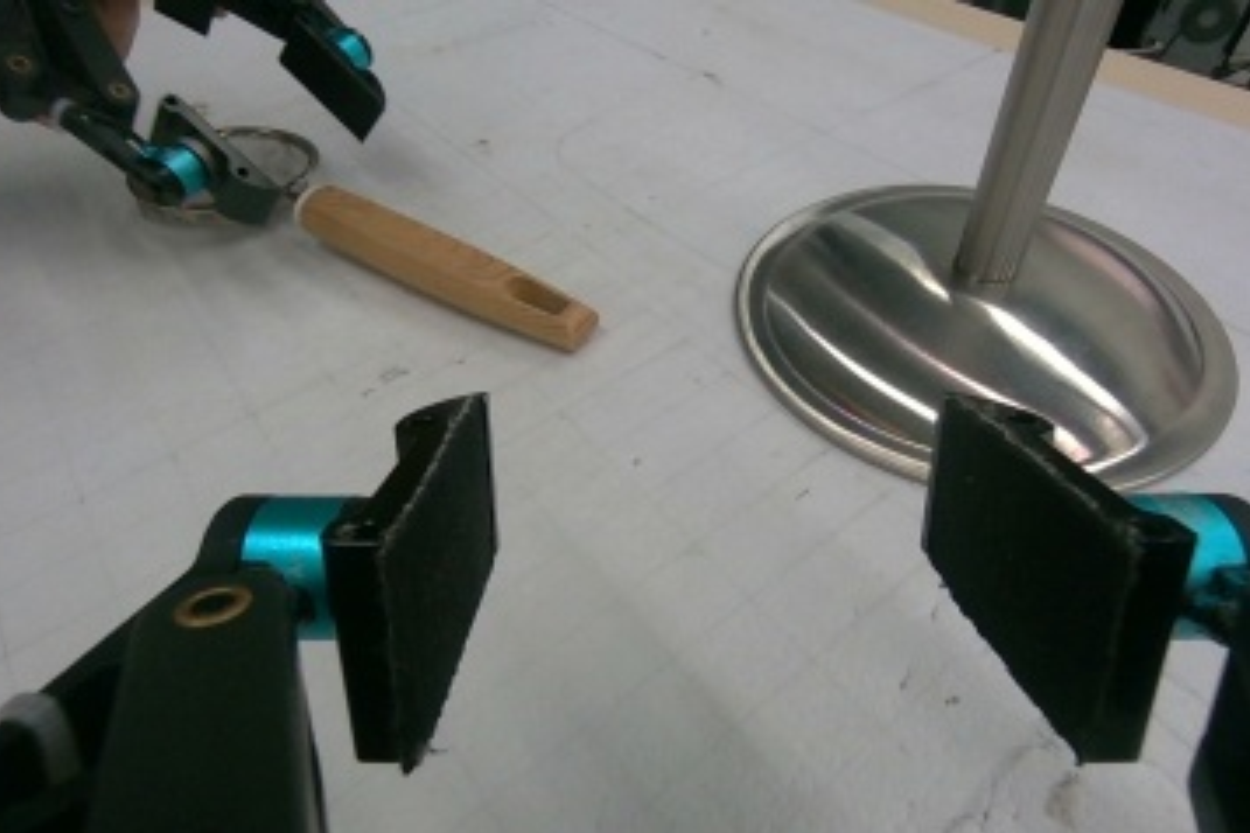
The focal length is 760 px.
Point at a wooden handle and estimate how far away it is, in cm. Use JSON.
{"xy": [435, 264], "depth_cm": 24.7}
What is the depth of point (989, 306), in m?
0.228
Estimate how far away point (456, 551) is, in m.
0.089
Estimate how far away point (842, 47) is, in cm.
38.7
